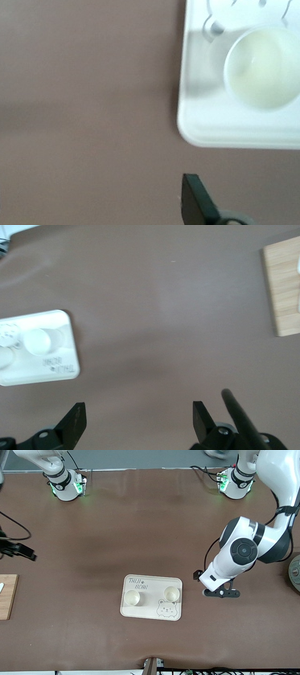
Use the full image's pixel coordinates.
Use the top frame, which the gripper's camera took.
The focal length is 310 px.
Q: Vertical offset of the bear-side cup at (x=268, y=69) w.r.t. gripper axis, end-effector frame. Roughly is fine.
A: 49 mm up
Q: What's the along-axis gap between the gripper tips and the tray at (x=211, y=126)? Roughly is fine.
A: 195 mm
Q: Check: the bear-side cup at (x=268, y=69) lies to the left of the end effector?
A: no
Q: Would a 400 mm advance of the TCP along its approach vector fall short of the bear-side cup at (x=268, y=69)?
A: no
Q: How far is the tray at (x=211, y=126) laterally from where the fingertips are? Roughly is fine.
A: 128 mm right
